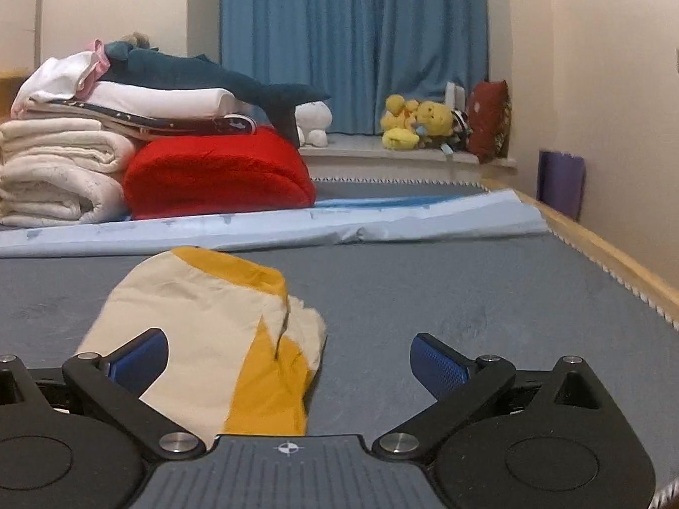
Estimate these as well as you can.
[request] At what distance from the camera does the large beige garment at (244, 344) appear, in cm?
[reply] 47.2 cm
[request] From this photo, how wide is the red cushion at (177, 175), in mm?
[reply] 236 mm
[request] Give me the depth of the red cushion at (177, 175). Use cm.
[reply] 106.0 cm
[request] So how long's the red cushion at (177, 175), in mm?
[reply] 574 mm
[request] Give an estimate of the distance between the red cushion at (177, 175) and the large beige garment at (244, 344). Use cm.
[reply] 73.1 cm
